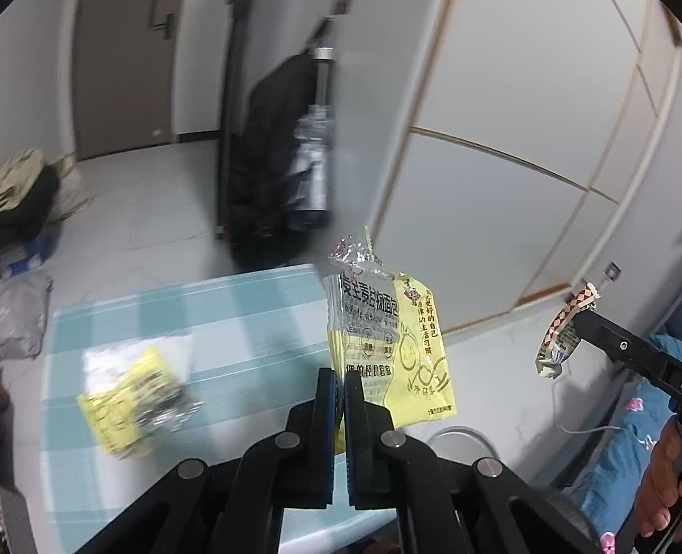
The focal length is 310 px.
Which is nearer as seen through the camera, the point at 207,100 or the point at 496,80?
the point at 496,80

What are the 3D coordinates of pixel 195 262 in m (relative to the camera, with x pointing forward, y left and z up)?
(1.095, 0.557, 0.063)

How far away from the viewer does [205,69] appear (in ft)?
5.841

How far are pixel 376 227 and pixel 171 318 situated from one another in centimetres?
33.6

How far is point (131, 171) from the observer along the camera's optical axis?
5.263 ft

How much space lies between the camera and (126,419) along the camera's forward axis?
243 mm

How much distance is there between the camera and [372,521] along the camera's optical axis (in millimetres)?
244

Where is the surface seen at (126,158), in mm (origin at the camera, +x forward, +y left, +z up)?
(1757, 1567, 914)

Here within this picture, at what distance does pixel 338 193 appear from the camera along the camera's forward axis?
531 millimetres

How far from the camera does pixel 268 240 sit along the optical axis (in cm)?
58.4

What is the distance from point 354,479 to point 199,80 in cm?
258.7

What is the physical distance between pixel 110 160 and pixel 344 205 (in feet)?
7.347

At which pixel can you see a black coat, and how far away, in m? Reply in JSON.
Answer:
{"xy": [277, 162], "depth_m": 0.520}

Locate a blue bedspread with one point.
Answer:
(629,453)

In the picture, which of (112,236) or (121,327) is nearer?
(121,327)

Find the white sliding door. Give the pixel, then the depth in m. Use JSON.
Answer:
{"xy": [513, 137], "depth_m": 0.463}

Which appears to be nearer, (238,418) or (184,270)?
(238,418)

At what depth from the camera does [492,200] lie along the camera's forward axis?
565mm

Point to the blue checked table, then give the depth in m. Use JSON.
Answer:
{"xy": [247, 323], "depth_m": 0.405}

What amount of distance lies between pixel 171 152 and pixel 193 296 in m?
2.038

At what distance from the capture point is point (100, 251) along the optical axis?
102.2cm
